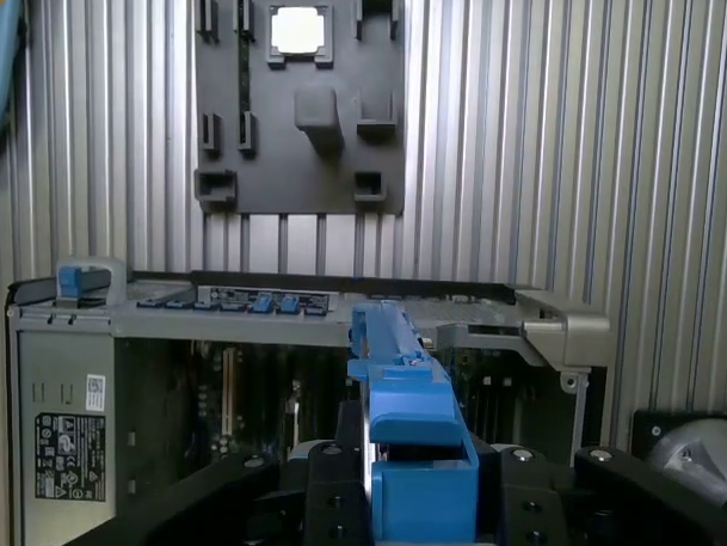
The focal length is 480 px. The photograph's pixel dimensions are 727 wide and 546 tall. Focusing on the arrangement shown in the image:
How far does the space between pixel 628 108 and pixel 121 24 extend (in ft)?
1.693

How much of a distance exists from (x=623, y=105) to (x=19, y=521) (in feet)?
2.084

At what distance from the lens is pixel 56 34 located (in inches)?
18.34

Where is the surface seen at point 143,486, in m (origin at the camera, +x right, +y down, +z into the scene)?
(-0.181, 0.176, 0.381)

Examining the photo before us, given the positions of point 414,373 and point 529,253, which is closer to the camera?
point 414,373

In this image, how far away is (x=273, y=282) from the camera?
0.466 metres

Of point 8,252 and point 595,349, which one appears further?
point 8,252

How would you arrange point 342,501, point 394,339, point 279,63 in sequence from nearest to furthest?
point 342,501 → point 394,339 → point 279,63

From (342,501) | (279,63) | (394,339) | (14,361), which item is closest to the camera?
(342,501)

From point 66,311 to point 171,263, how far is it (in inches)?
6.57

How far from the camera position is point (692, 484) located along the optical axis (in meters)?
0.460

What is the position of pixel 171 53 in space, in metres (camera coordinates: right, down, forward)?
(-0.192, -0.220, 0.468)

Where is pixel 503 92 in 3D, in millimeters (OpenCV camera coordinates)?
(140, -181, 475)

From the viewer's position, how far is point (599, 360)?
32.4 cm

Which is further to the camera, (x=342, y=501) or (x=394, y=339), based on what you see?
(x=394, y=339)

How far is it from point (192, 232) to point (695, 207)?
514 millimetres

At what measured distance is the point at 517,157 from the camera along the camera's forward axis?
478 mm

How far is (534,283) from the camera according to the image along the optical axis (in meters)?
0.486

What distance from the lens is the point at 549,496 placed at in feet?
0.296

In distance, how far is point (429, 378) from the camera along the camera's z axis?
123 mm

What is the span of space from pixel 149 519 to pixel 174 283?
1.326 ft

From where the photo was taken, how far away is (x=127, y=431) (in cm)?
34.8

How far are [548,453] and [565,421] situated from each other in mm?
55
